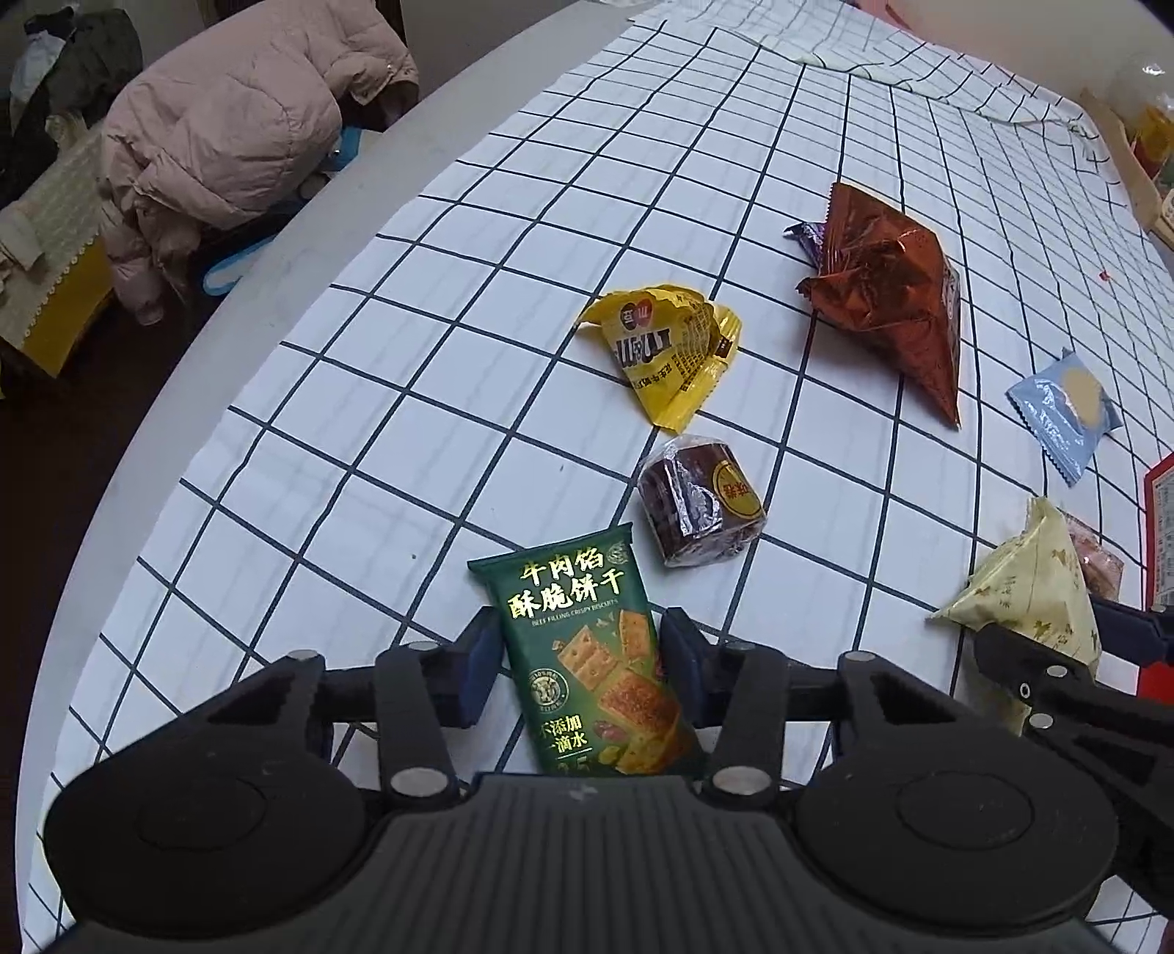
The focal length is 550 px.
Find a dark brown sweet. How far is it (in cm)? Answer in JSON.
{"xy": [703, 511], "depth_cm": 16.3}
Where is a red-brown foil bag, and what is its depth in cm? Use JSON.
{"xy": [886, 282], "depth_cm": 18.4}
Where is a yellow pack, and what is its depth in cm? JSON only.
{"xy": [670, 339], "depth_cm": 18.6}
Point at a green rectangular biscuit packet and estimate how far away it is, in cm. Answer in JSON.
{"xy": [601, 707], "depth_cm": 14.1}
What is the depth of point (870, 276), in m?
0.186
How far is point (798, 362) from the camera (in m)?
0.220
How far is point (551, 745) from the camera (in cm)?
13.8
